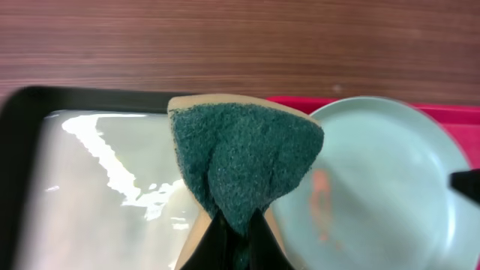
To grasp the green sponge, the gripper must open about 40 millimeters.
